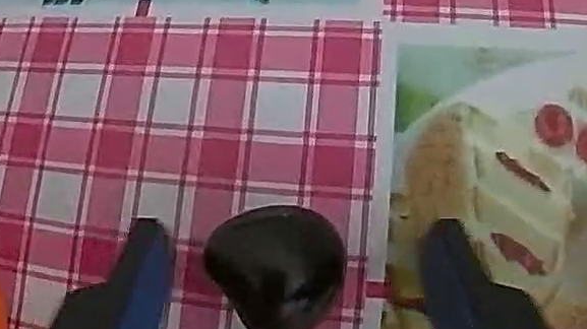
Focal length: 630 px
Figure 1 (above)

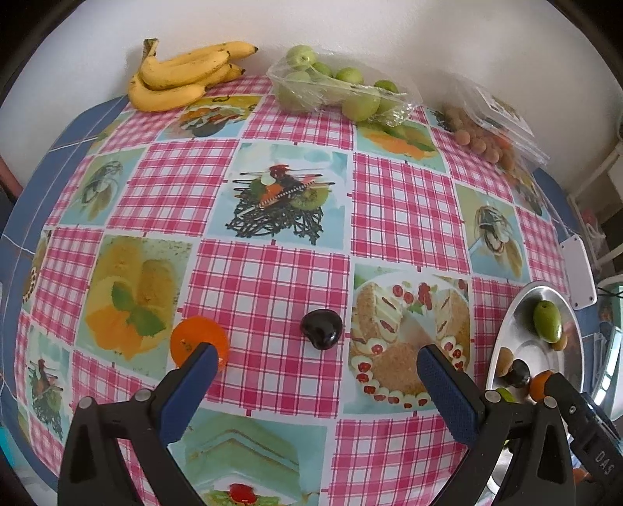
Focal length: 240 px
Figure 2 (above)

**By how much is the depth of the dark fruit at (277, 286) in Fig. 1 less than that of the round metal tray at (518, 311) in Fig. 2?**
0.072 m

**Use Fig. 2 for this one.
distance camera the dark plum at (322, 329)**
About 0.145 m

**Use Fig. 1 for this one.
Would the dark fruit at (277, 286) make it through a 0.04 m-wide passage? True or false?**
True

